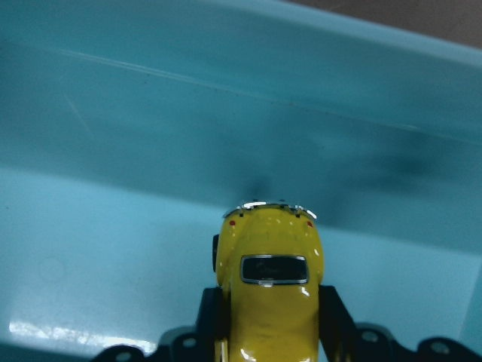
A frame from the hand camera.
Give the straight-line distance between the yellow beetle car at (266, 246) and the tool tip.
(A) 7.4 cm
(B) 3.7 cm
(B)
